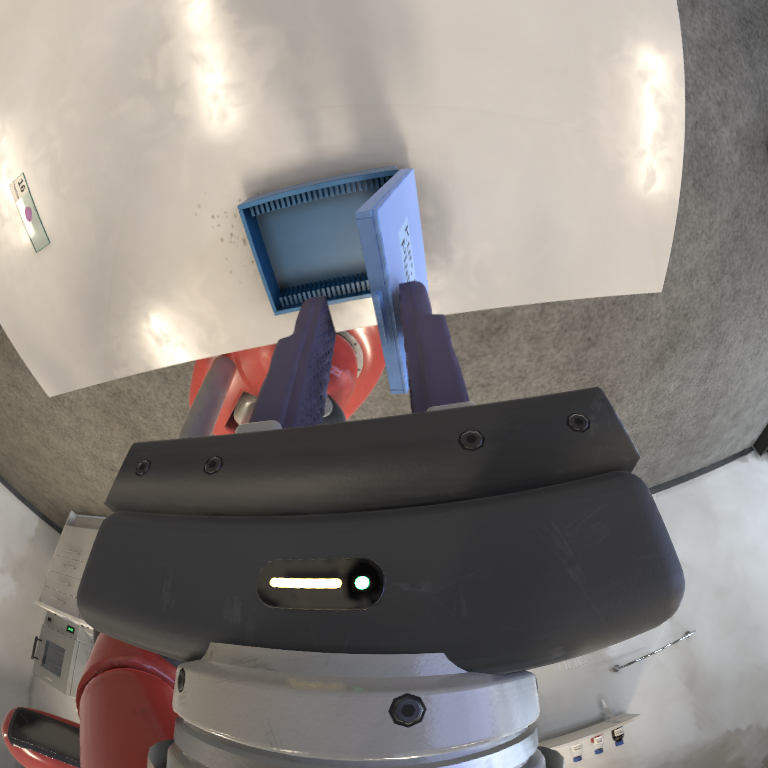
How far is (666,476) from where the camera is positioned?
2.06 metres

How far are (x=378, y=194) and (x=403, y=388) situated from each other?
8.7 centimetres

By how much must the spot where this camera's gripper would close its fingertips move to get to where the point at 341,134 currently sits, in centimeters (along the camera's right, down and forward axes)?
(-2.0, -12.9, 4.1)

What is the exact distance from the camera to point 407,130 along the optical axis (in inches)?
7.49

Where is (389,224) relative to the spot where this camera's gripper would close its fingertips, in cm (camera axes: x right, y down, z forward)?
(1.0, -3.0, -2.1)

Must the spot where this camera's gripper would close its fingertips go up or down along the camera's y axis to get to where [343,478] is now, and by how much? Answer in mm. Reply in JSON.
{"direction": "down", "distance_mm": 48}

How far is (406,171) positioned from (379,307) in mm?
102

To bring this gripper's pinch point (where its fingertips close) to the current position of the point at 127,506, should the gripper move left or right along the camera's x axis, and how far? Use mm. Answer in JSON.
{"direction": "left", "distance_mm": 47}

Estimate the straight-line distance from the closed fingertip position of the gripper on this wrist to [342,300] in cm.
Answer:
10.3

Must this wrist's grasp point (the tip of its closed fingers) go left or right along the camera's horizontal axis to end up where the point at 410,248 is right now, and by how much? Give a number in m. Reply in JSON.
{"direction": "right", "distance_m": 0.021}

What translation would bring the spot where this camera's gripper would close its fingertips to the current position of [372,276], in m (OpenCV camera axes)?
(0.003, -0.008, -0.020)

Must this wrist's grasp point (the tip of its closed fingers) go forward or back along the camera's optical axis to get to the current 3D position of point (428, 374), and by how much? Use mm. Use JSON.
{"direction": "back", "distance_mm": 55}

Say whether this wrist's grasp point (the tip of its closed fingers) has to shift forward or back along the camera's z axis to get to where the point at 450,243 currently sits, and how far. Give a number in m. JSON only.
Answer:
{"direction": "forward", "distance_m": 0.096}

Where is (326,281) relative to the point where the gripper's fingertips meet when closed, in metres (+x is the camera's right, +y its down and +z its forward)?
(-0.036, -0.045, 0.109)

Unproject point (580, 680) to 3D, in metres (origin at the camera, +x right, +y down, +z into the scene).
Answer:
(1.139, 1.719, 1.334)

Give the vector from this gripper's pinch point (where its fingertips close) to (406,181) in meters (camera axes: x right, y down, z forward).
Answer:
(0.019, -0.072, 0.014)

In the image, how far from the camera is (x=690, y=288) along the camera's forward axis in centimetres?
105.1

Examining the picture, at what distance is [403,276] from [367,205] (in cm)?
4.2

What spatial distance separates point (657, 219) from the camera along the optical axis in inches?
8.76

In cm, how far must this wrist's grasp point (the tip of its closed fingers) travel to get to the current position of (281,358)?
5.1
